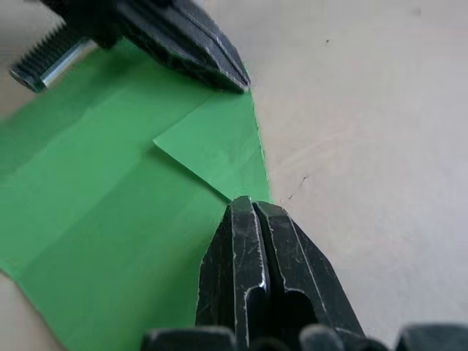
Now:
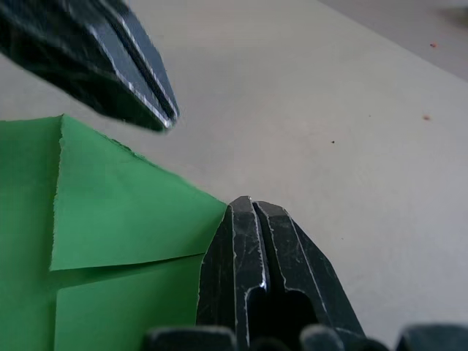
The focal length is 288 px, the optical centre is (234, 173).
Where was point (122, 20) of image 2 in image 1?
moved
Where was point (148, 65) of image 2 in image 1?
moved
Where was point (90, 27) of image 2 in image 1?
moved
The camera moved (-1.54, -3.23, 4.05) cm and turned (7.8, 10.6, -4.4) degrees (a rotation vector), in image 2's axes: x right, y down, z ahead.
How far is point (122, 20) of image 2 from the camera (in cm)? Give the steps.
Same point in image 1: it moved, so can't triangulate
Estimated depth ≈ 7.5 cm
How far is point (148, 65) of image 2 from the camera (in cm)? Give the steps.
Same point in image 1: it moved, so can't triangulate
Estimated depth ≈ 7.8 cm
